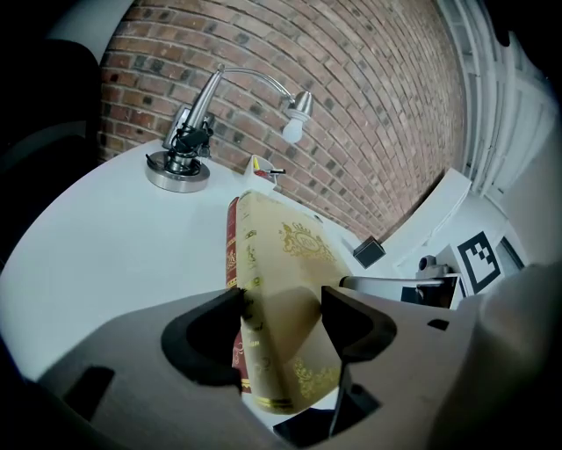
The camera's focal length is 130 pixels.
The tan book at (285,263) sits 103 mm from the camera.
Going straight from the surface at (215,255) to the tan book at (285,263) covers 134 mm.
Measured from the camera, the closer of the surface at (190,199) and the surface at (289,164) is the surface at (190,199).
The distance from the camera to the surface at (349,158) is 529 mm.
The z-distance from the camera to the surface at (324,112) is 377 mm.
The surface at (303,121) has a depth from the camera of 267 mm.
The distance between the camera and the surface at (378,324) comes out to 37 mm.
